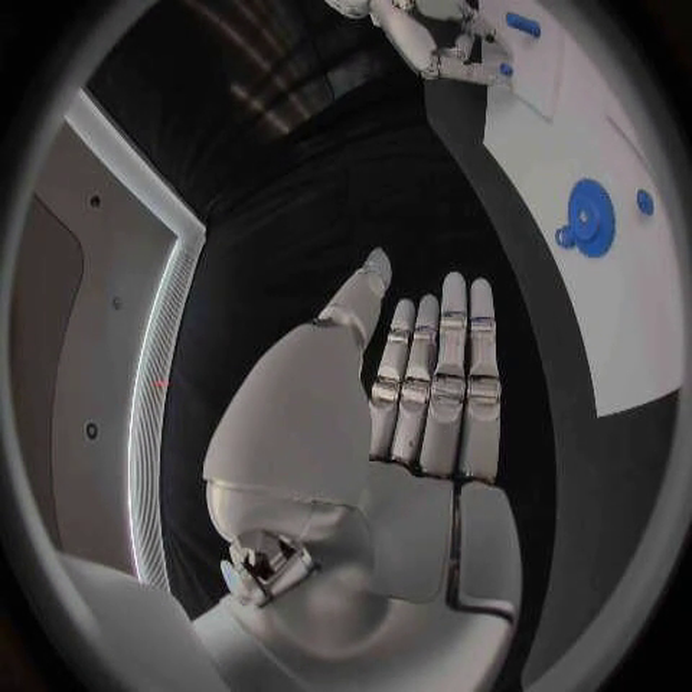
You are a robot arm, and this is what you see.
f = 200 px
Input: How far does pixel (253, 192) lie from the point of view of this shot?
Output: ~1226 millimeters
Input: How far does pixel (173, 404) lie from the point of view of this shot?
Output: ~1047 millimeters
Input: How far does pixel (348, 267) lie from the point of view of this shot?
Output: ~773 millimeters
